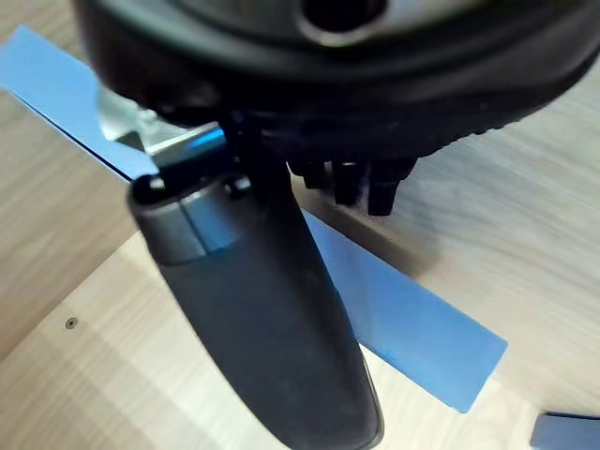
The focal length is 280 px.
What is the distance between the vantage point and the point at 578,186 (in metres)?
0.09

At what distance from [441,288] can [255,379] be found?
0.480 ft

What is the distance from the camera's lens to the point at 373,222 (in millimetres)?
160

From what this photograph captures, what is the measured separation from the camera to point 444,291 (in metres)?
0.18

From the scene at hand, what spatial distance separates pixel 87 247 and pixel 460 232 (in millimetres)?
371

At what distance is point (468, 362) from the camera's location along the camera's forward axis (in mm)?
115

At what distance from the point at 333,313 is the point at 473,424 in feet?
1.02

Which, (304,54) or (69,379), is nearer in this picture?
(304,54)

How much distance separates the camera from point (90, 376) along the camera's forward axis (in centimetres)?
30.4

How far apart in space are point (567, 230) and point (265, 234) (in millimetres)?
117

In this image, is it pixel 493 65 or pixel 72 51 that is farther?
pixel 72 51

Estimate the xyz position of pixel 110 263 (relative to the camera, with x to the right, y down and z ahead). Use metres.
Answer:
(-0.237, 0.043, 0.339)

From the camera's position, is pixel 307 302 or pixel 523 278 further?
pixel 523 278

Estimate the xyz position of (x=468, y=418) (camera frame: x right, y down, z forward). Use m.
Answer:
(0.161, 0.190, 0.281)

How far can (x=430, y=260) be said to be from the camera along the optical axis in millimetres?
163

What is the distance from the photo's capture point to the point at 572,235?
10.7cm

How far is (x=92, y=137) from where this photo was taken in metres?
0.14

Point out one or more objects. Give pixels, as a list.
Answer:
- thin blue folder (417, 328)
